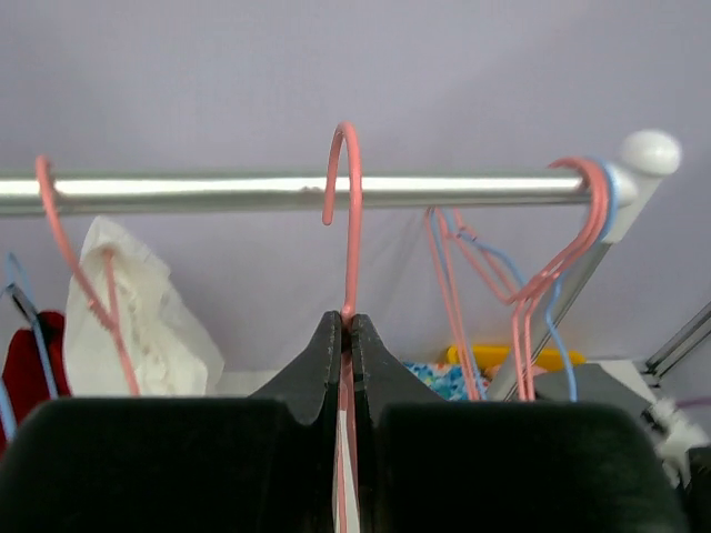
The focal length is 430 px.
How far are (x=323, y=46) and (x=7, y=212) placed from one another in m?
0.300

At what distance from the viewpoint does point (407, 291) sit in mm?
629

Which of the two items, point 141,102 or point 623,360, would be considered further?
point 623,360

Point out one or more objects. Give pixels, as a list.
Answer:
- pink hanger [352,200]

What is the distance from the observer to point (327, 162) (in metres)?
0.466

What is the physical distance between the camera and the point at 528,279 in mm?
645

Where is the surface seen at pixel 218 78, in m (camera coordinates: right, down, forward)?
(-0.126, -0.175, 0.390)

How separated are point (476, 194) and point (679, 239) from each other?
1.888 ft

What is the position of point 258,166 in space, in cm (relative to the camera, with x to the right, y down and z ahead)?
(-10.5, -11.1, 45.8)

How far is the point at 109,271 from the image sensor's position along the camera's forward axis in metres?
0.327

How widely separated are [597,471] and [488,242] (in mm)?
575

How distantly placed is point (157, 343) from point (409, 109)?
1.038 feet

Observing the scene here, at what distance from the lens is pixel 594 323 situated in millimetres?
748

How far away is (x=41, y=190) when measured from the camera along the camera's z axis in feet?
0.521

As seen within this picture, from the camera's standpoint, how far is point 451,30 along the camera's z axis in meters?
0.384

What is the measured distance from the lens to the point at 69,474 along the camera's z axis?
0.031 m

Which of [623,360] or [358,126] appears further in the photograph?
[623,360]

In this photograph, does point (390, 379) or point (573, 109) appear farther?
point (573, 109)
